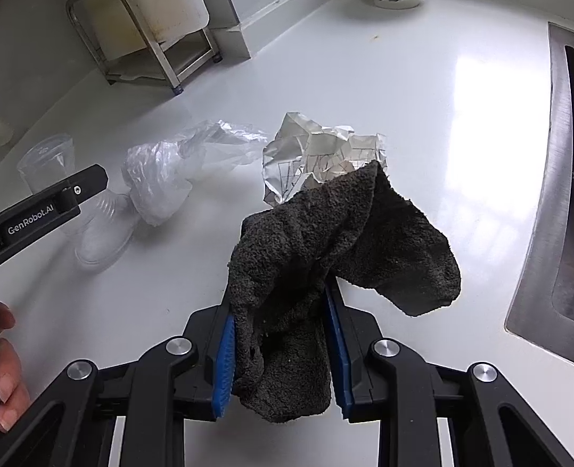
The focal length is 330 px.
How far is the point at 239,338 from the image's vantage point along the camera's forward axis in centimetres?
9.7

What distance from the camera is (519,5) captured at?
30.8 centimetres

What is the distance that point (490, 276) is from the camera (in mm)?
155

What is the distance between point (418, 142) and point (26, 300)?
367 mm

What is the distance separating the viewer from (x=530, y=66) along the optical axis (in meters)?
0.23

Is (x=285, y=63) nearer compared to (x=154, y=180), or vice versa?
(x=154, y=180)

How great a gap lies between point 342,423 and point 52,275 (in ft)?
0.87

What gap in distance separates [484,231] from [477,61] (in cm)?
20.4

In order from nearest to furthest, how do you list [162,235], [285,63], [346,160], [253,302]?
[253,302]
[346,160]
[162,235]
[285,63]

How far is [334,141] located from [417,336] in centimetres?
10.5

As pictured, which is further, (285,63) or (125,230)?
(285,63)

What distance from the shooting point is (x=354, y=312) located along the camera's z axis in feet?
0.32

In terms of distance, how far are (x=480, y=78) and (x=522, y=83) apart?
45 mm

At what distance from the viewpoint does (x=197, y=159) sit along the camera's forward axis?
20.0 centimetres

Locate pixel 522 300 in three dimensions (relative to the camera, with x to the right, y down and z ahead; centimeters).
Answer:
(12.7, 3.9, 14.2)

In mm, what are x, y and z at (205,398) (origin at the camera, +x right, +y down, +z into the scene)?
(-18, 37, 65)

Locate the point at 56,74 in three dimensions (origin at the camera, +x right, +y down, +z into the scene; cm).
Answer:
(-36.5, -24.3, 37.6)

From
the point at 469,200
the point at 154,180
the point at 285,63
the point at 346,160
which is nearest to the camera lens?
the point at 346,160

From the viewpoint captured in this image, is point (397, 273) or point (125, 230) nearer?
point (397, 273)

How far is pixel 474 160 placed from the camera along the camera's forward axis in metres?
0.20

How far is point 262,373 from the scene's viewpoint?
107mm

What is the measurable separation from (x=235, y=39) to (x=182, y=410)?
0.39 metres

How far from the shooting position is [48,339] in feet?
0.67
